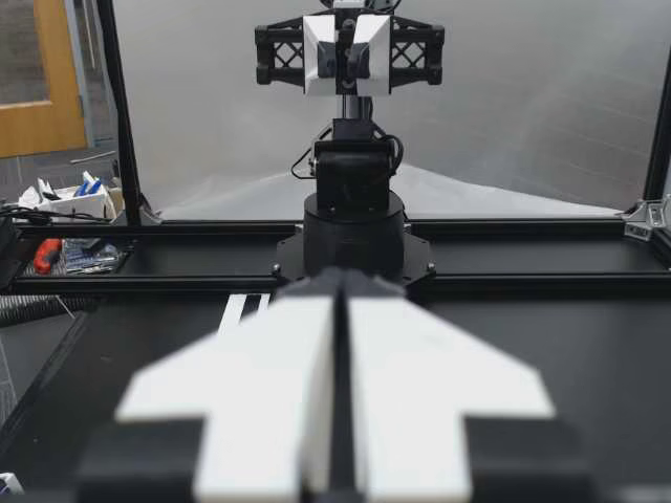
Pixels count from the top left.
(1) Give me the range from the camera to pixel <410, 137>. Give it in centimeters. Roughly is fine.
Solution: ~102 cm
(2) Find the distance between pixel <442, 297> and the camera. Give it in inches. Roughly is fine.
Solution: ~29 in
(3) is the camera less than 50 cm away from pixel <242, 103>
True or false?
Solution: false
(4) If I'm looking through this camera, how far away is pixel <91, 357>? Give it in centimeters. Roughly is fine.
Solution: ~65 cm
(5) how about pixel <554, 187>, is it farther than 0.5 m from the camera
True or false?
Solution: true
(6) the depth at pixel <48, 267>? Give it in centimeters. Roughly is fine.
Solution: ~89 cm
